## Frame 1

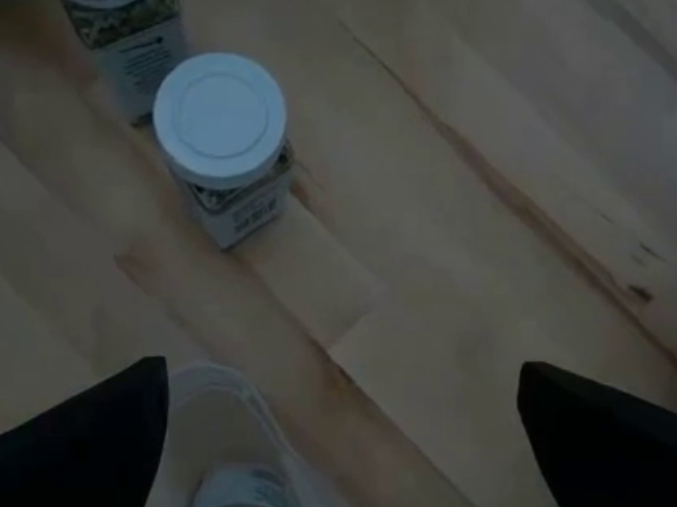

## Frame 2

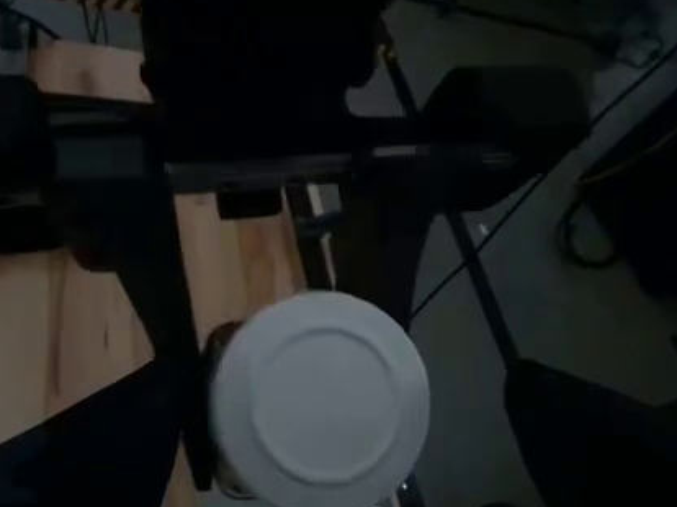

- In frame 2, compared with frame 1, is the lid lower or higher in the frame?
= lower
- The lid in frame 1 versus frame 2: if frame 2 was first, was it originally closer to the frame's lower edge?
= yes
